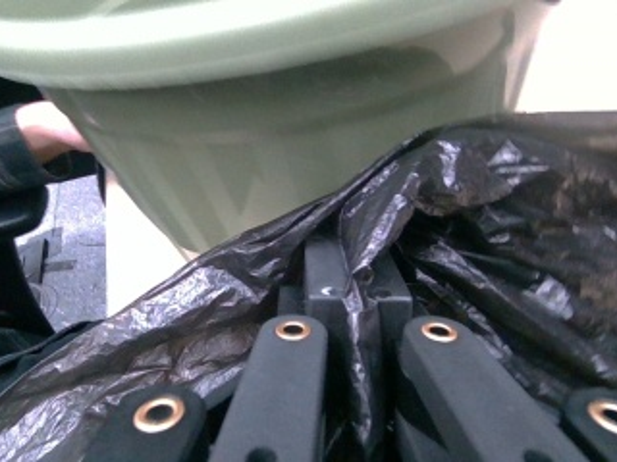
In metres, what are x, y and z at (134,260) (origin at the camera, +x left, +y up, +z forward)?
(0.130, -0.022, 0.308)

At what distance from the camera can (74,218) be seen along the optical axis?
1.52 metres

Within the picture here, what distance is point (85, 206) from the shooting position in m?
1.54

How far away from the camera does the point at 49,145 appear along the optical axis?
37.2 cm

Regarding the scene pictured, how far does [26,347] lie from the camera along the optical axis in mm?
439

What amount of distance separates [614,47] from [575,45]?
3.3 cm

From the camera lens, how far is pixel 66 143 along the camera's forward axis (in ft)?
1.24

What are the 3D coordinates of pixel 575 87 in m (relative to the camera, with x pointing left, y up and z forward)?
(-0.238, 0.128, 0.377)

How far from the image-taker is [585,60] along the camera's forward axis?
1.330 feet

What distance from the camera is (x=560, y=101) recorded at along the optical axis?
36.7 cm

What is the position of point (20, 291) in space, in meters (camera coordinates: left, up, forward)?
(0.344, -0.072, 0.488)

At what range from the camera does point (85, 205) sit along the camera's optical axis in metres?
1.55

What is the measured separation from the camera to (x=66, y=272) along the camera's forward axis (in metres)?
1.39

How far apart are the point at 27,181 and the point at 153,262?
0.18 m
